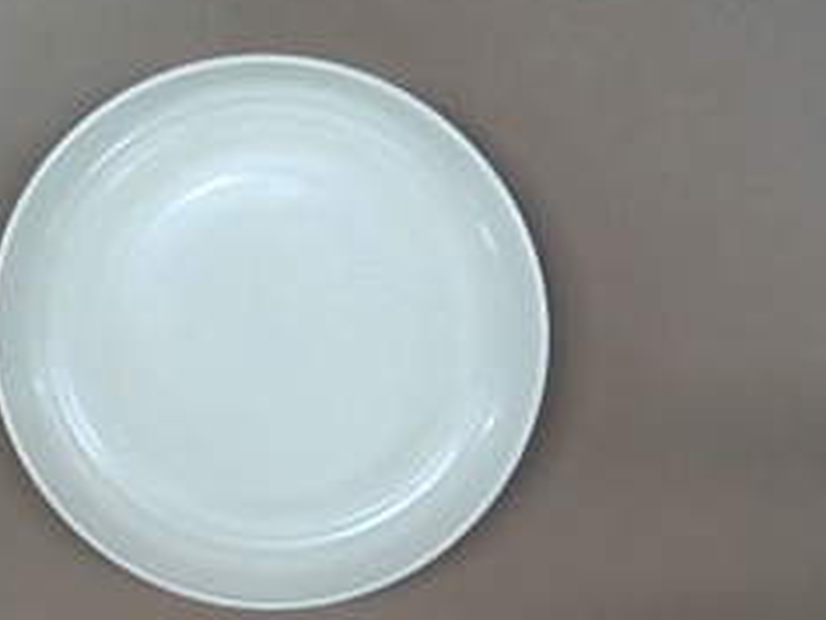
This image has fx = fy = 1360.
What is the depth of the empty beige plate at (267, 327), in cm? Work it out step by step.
True span ≈ 20.0 cm
Edge pixels: (269, 57), (269, 611)
Span in pixels = 611 − 57 = 554 px
Distance from the camera = focal length × true span / span in pixels = 1360 × 20.0 / 554 = 49.1 cm
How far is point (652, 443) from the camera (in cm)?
50.9
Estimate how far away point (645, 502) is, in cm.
51.4
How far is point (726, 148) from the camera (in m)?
0.484
